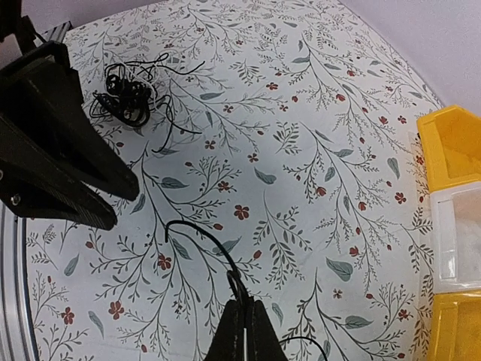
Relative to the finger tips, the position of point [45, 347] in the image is lower.
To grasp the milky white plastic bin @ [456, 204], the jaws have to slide right.
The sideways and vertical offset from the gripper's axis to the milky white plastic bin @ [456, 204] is 26.2 cm to the right and 4.2 cm down.
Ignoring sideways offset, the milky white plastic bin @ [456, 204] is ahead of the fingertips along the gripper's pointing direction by 13.6 cm.
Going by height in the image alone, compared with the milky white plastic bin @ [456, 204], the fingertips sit lower.
